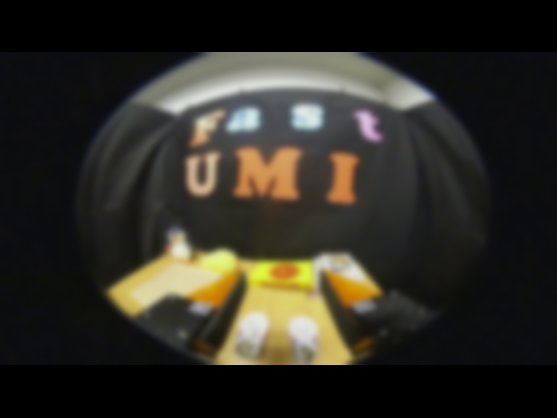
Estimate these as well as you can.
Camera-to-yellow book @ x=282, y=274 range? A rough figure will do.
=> 51cm
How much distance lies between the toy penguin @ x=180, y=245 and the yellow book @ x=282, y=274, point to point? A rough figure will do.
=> 54cm
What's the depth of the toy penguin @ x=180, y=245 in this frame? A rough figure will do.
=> 60cm
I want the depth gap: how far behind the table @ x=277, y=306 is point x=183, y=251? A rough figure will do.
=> 23cm
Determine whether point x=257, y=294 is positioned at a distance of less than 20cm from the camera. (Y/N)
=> N
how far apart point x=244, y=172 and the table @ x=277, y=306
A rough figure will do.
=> 74cm
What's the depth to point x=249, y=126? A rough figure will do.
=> 73cm
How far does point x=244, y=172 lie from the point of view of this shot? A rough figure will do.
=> 76cm
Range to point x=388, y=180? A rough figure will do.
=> 65cm
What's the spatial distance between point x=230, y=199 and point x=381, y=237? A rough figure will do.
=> 93cm
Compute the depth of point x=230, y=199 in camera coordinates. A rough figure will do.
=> 80cm
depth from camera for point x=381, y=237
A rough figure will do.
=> 68cm
